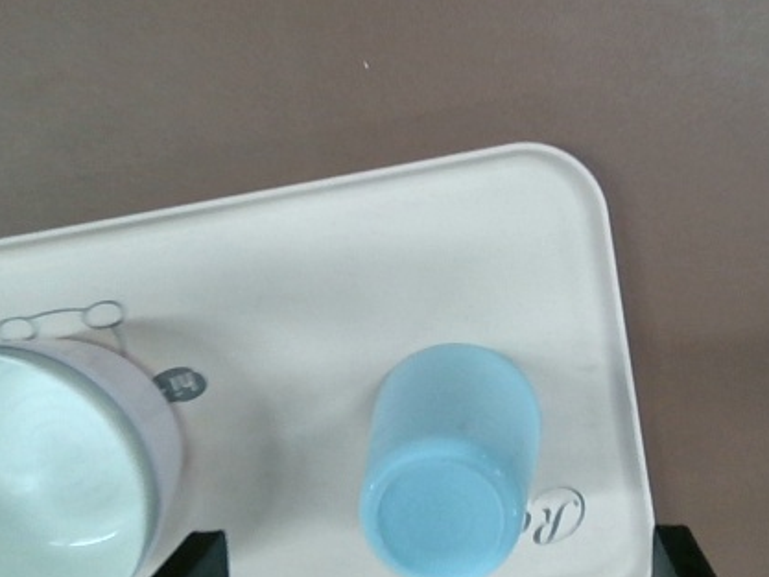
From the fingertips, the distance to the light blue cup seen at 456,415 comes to 9.4cm.
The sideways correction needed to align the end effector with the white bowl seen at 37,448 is 18.6cm to the left.
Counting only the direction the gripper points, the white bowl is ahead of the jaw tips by 14.1cm.
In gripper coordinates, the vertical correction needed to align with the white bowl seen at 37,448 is 2.7cm down.
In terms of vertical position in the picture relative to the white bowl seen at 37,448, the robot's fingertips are further down.
